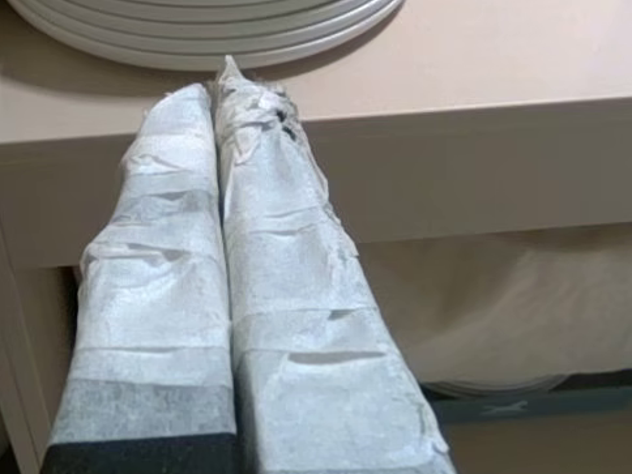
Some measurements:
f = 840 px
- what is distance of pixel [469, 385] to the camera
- 80 cm.
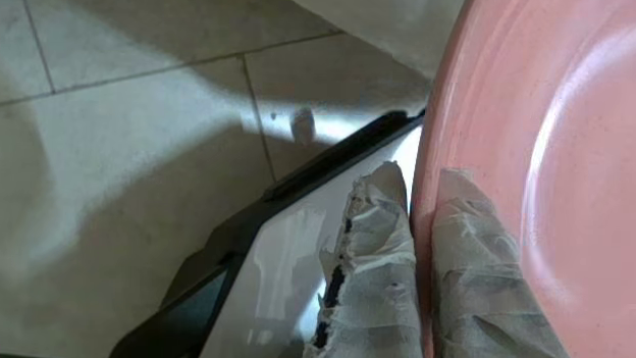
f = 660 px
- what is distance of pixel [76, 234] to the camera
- 65 cm.
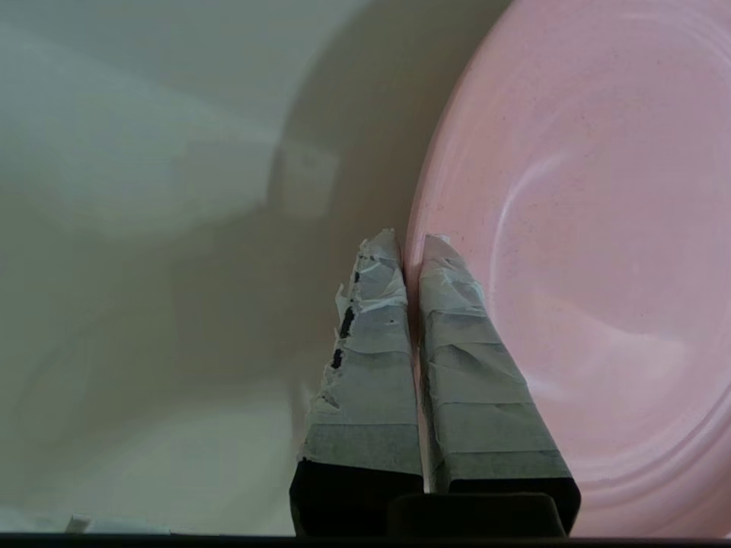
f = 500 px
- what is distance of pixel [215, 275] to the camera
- 14 cm.
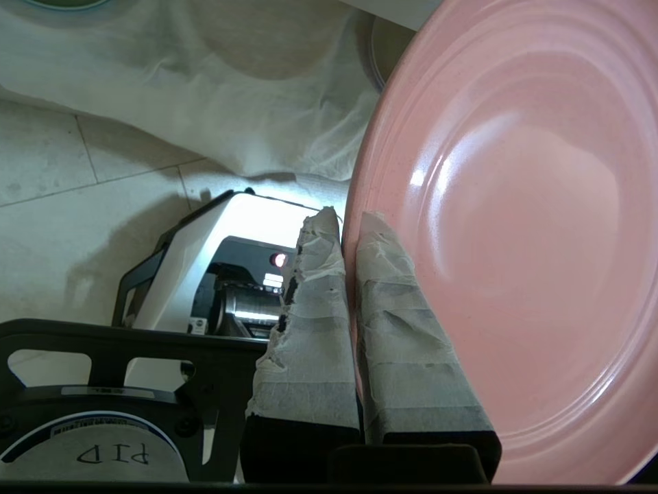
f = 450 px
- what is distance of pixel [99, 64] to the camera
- 56 cm.
